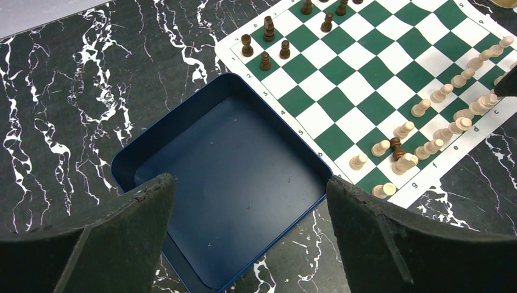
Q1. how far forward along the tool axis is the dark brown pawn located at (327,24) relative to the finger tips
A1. about 29.6 cm

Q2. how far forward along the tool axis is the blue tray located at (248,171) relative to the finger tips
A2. about 10.8 cm

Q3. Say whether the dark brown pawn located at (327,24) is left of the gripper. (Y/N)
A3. N

